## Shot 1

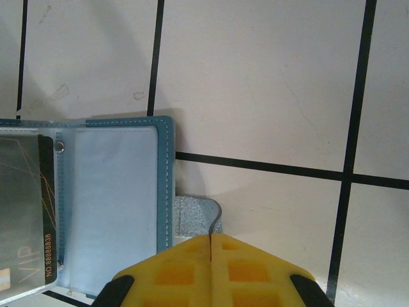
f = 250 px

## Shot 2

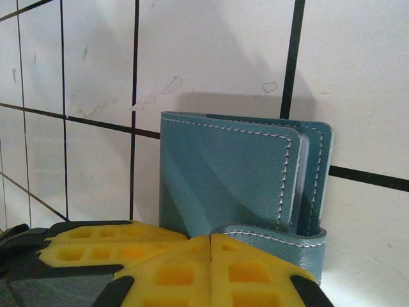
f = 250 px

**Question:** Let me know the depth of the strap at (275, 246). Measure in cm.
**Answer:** 9.0 centimetres or so.

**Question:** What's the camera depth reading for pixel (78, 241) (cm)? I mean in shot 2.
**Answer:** Maybe 11.3 centimetres.

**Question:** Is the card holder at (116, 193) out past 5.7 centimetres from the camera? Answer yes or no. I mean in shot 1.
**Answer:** yes

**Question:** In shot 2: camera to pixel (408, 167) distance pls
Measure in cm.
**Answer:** It's about 8.1 centimetres away.

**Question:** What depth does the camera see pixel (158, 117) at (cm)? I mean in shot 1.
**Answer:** 12.8 centimetres, roughly.

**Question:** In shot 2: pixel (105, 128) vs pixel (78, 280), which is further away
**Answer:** Pixel (105, 128) lies farther out.

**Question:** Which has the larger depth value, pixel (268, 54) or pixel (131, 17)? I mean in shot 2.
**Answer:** That would be pixel (131, 17).

